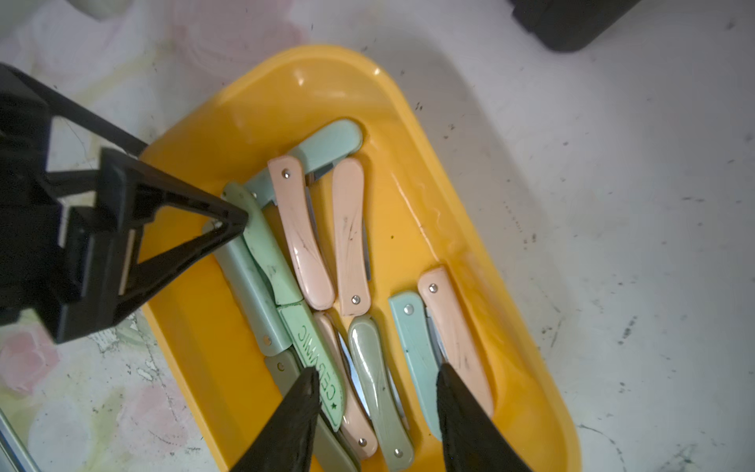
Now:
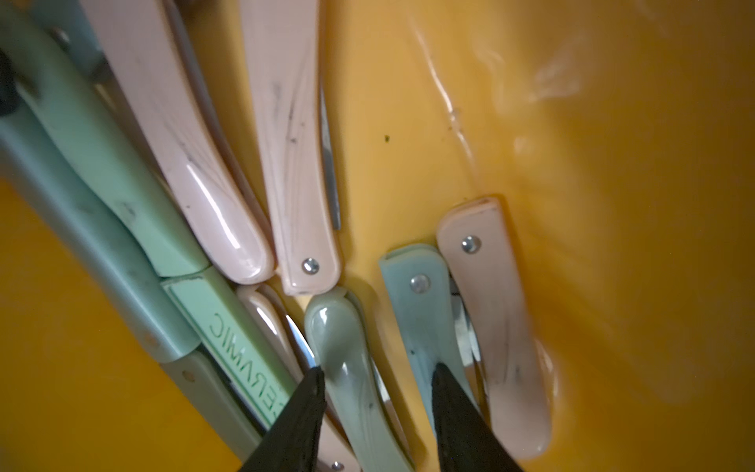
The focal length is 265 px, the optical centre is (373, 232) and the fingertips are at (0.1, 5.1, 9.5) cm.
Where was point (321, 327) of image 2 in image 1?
[359, 335]
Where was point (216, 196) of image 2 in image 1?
[313, 264]
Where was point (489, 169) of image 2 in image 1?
[440, 251]
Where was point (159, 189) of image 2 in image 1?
[286, 261]
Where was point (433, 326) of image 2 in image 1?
[417, 334]
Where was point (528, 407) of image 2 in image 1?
[476, 383]
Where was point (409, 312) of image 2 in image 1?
[404, 326]
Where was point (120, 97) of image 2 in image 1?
[277, 219]
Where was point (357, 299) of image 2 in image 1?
[376, 320]
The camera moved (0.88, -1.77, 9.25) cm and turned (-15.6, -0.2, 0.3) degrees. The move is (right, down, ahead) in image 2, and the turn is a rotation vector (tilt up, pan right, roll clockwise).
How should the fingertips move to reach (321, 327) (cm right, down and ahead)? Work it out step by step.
Match in image 1: (359, 335)
Lens distortion: small
Corrected for the turn = (359, 335) rotated by (15.6, 0.2, -0.3) degrees = (361, 258)
Parallax in y = 258 - 327 = -69 px
Pixels from centre = 258 - 232 = 26 px
Depth = (focal length × move down - pixels from centre × move ahead) / parallax = (265 × (-1.77) - 26 × 9.25) / (-69) = (-469.05 - 240.5) / (-69) = -709.55 / (-69) = 10.3 cm
Right of the camera ≈ -2.0 cm
Down from the camera ≈ 3.5 cm
Offset = (right, down, depth) - fingertips = (-2.0, 3.5, 10.3) - (0.1, 5.1, 9.5) = (-2.1, -1.6, 0.8) cm
If I closed now, would that point be between the fingertips? maybe
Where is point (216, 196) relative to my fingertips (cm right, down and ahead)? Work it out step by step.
Match in image 1: (313, 264)
Lens distortion: small
Corrected for the turn = (313, 264) rotated by (15.6, 0.2, -0.3) degrees = (314, 192)
Parallax in x = 314 - 216 = 98 px
Pixels from centre = 314 - 373 = -59 px
Depth = (focal length × move right - pixels from centre × move ahead) / parallax = (265 × 0.88 - (-59) × 9.25) / 98 = (233.2 - (-545.75)) / 98 = 778.95 / 98 = 7.9 cm
Right of the camera = (x - centre x) × depth / focal length = (216 - 373) × 7.9 / 265 = -4.7 cm
Down from the camera = (y - centre y) × depth / focal length = (196 - 232) × 7.9 / 265 = -1.1 cm
Offset = (right, down, depth) - fingertips = (-4.7, -1.1, 7.9) - (0.1, 5.1, 9.5) = (-4.8, -6.2, -1.6) cm
If I closed now, would that point be between the fingertips? no
